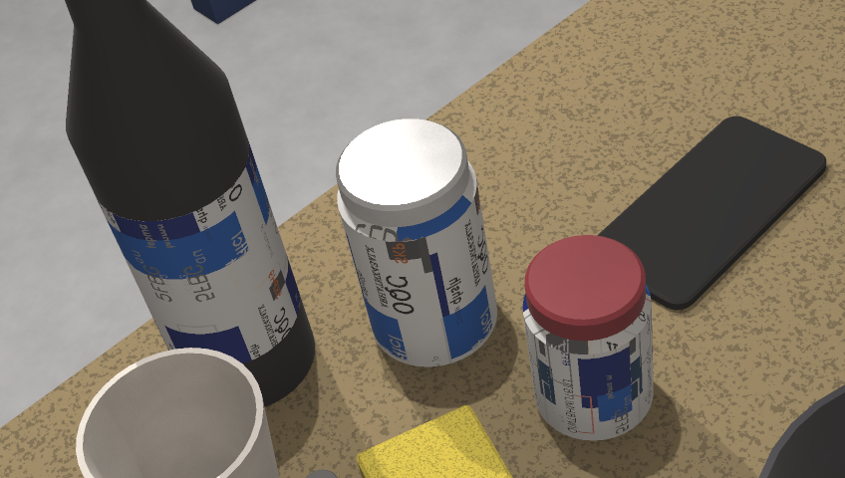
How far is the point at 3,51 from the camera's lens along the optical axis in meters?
2.143

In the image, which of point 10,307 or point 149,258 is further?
point 10,307

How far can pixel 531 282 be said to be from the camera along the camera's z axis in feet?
1.901

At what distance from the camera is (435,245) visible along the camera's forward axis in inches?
23.74

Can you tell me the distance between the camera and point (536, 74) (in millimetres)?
830

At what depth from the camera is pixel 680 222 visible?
0.710 m

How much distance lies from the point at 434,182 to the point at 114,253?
4.105 feet

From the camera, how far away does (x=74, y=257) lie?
176.9 centimetres

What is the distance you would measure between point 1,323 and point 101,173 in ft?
4.058

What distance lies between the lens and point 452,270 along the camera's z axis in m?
0.620

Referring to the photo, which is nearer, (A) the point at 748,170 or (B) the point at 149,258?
(B) the point at 149,258

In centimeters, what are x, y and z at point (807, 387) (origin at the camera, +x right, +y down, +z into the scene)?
(19.5, 7.5, 63.2)

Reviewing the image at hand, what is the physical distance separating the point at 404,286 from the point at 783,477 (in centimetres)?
20.3

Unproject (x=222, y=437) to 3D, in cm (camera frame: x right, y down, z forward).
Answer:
(-9.5, 9.5, 59.7)

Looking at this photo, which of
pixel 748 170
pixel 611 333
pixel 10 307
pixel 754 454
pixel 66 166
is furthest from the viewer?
pixel 66 166

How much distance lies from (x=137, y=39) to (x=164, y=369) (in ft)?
0.490

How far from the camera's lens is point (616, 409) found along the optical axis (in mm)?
605

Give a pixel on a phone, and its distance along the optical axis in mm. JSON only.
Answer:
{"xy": [713, 207], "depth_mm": 714}
